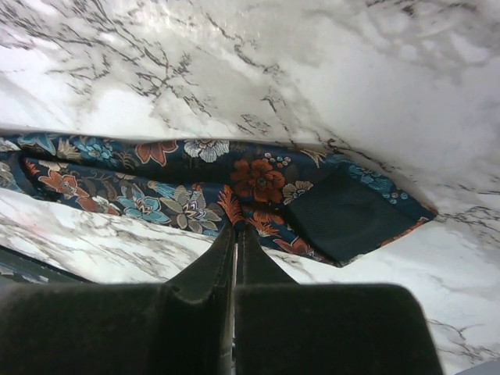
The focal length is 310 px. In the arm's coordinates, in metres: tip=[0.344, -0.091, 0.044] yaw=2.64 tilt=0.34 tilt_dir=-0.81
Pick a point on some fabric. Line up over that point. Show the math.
Fabric: at (195, 185)
Going straight down, the gripper lands at: (252, 201)
Offset right in the picture ≈ -0.030 m
Offset up in the picture ≈ 0.009 m
Picture right, in the arm's axes = (cos(yaw), sin(yaw)) = (cos(2.64), sin(2.64)) = (-0.877, 0.481)
Picture up, in the arm's axes = (-sin(yaw), cos(yaw)) = (-0.481, -0.877)
Move = offset right × picture right + offset up × picture up = -0.030 × (-0.877, 0.481) + 0.009 × (-0.481, -0.877) = (0.022, -0.022) m
Goal = tip + move = (0.344, -0.091) + (0.022, -0.022) = (0.366, -0.113) m
Length of the move = √(0.022² + (-0.022)²) = 0.031 m
Lined up to begin with (within 0.02 m)? 0.031 ≥ 0.02, so no
